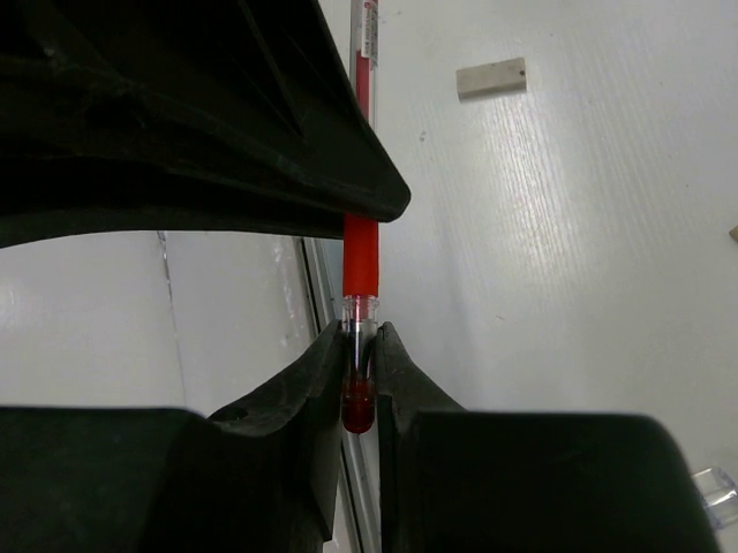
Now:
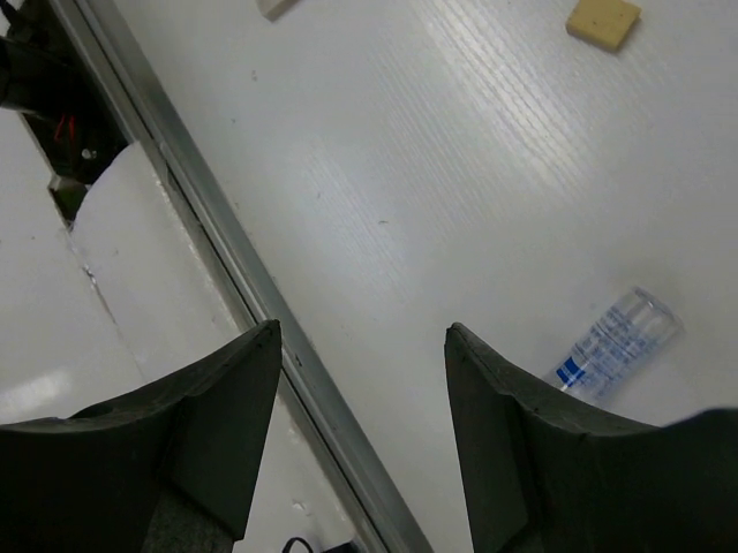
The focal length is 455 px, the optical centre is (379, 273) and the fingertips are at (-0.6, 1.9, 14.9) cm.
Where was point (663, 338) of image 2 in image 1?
[730, 518]
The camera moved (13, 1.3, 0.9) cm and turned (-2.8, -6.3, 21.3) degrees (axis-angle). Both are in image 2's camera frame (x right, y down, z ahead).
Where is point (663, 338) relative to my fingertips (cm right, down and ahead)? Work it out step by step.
Match in image 1: (730, 518)
Lens distortion: small
Without the rotation = (730, 518) rotated by (2.8, 6.3, -21.3) degrees = (879, 350)
Parallax in x = 879 - 663 = 216 px
Pixels from centre = 879 - 379 = 500 px
Depth = (focal length * move right - pixels from centre * move ahead) / parallax = (455 * 13 - 500 * 0.9) / 216 = (5915 - 450) / 216 = 5465 / 216 = 25.3 cm
Right of the camera: about 16.0 cm
Down from the camera: about 3.7 cm
Offset = (right, down, depth) - fingertips = (16.0, 3.7, 25.3) - (-0.6, 1.9, 14.9) = (16.6, 1.8, 10.4) cm
Between the fingers? no
